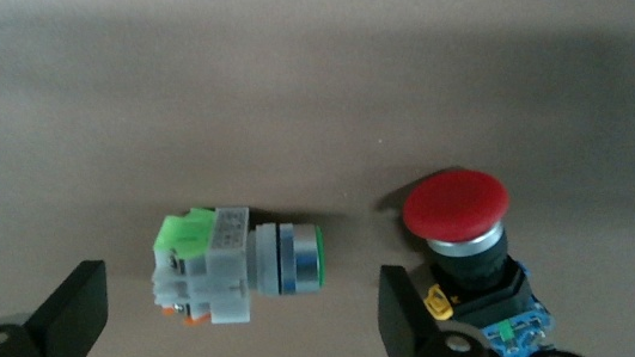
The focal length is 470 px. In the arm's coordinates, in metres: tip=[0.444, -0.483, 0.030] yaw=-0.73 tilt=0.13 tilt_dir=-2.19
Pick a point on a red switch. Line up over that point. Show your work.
Red switch: pixel (461, 226)
Where the gripper would land: (244, 287)
Offset right in the image: about 0.080 m
Offset up in the image: about 0.019 m
Image right, in the arm's axes = (cos(yaw), sin(yaw)) = (cos(-0.73), sin(-0.73)) = (0.745, -0.667)
Image up, in the arm's axes = (-sin(yaw), cos(yaw)) = (0.667, 0.745)
Move = offset right * image right + offset up * image up = 0.080 * (0.745, -0.667) + 0.019 * (0.667, 0.745) = (0.072, -0.039) m
Goal = tip + move = (0.444, -0.483) + (0.072, -0.039) = (0.516, -0.522) m
Distance to move = sqrt(0.072^2 + (-0.039)^2) = 0.082 m
Already lined up (within 0.02 m)? 0.082 >= 0.02, so no
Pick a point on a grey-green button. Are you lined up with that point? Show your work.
Grey-green button: pixel (233, 262)
Where the gripper would land: (244, 287)
Offset right in the image: about -0.003 m
Offset up in the image: about 0.009 m
Image right, in the arm's axes = (cos(yaw), sin(yaw)) = (cos(-0.73), sin(-0.73)) = (0.745, -0.667)
Image up, in the arm's axes = (-sin(yaw), cos(yaw)) = (0.667, 0.745)
Move = offset right * image right + offset up * image up = -0.003 * (0.745, -0.667) + 0.009 * (0.667, 0.745) = (0.004, 0.009) m
Goal = tip + move = (0.444, -0.483) + (0.004, 0.009) = (0.448, -0.474) m
Distance to move = sqrt(0.004^2 + 0.009^2) = 0.010 m
Lined up (within 0.02 m)? 0.010 < 0.02, so yes
